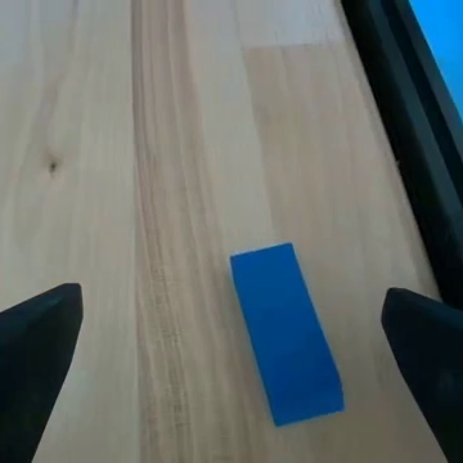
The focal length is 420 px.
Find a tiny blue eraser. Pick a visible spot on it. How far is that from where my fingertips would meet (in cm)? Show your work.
Where the fingertips would meet: at (233, 308), depth: about 11.0 cm
Tiny blue eraser: at (287, 335), depth: about 12.2 cm
Ahead = object depth - fingertip depth = 12.2 - 11.0 = 1.2 cm
Right of the fingertips: about 1.7 cm
Down from the fingertips: about 1.0 cm
Straight-line distance = sqrt(ahead^2 + right^2 + down^2) = sqrt(1.2^2 + 1.7^2 + 1.0^2) = 2.3 cm
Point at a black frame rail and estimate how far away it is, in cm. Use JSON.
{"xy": [422, 142], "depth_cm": 15.2}
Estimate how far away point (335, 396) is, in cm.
11.5
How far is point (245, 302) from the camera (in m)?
0.127
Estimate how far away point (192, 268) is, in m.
0.137
